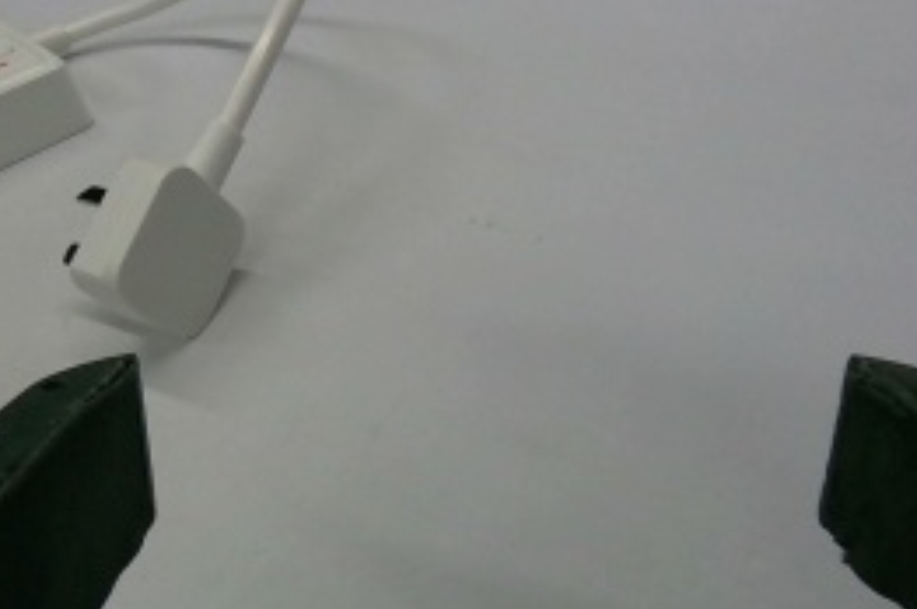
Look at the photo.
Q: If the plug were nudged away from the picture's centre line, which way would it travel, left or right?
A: left
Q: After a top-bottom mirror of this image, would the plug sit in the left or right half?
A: left
